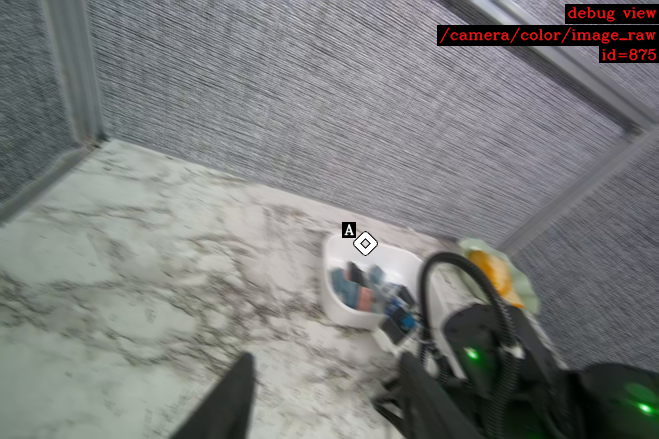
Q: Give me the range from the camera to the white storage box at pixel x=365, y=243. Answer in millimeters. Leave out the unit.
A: 502
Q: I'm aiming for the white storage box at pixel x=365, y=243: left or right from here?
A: right
